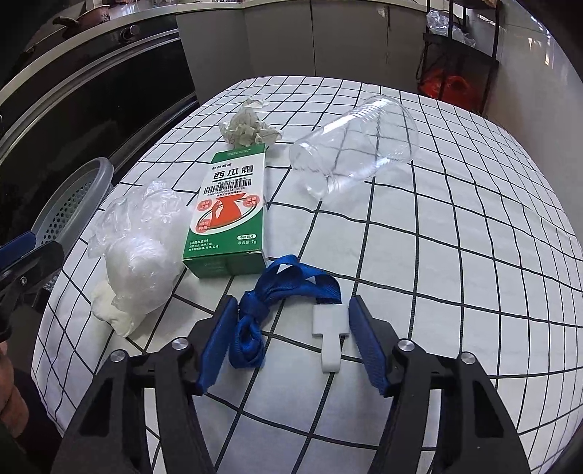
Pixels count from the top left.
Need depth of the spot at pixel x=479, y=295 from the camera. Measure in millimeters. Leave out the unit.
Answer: 114
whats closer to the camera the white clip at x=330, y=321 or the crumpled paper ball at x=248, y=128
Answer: white clip
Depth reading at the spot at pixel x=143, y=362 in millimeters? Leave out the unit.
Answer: 64
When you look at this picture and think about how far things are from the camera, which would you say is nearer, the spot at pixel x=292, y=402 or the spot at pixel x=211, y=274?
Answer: spot at pixel x=292, y=402
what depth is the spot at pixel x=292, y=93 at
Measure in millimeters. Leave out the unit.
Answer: 334
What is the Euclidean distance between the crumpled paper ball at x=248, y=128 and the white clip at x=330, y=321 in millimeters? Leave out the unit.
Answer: 186
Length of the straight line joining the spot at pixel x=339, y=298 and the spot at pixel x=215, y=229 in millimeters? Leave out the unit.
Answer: 84
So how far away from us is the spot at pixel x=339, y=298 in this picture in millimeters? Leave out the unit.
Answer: 121
